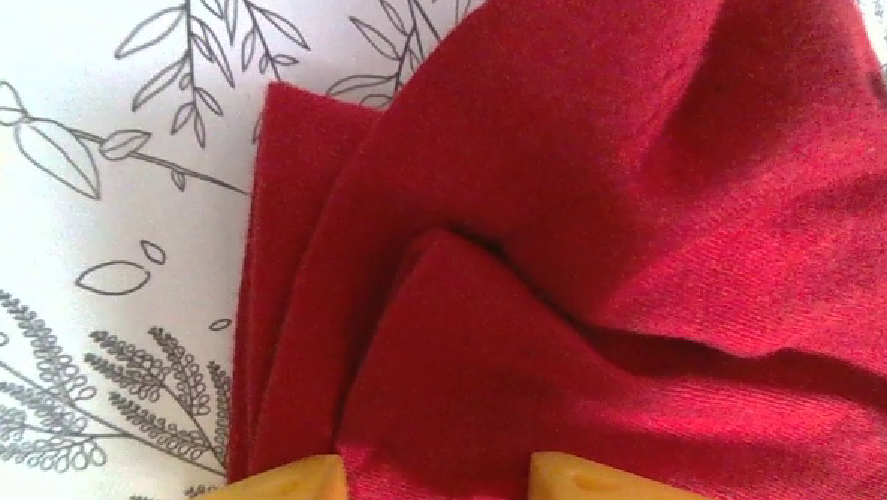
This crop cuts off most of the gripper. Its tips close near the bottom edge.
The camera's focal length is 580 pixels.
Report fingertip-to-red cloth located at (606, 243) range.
about 4.6 cm

